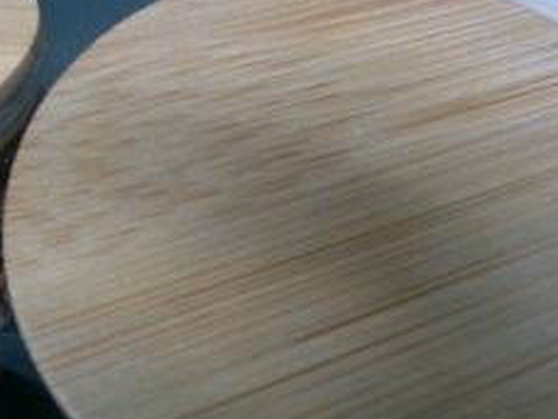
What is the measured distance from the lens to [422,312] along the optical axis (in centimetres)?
5.9

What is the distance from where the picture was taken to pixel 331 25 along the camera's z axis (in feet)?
0.264

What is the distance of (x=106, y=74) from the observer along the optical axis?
0.074 metres

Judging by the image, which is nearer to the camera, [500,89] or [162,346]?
[162,346]

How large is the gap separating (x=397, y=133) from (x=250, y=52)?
0.079 feet

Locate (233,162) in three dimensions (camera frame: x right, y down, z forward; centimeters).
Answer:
(-0.6, -0.6, 6.7)

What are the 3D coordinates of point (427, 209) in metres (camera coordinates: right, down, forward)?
(0.018, 0.000, 0.065)

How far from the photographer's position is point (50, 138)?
6.8 centimetres

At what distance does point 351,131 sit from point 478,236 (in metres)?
0.021

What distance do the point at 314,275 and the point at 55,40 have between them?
0.737 feet

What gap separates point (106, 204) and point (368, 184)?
3.2cm

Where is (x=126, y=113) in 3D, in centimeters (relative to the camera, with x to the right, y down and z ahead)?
(-2.0, -1.3, 7.1)

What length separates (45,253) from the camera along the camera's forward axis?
60 mm

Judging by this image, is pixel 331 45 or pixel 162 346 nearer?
pixel 162 346

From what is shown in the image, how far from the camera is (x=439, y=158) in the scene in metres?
0.069

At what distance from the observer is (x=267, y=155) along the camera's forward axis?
68 millimetres

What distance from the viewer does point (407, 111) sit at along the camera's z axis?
73mm

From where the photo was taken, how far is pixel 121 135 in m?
0.069

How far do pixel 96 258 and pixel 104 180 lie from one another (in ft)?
0.035
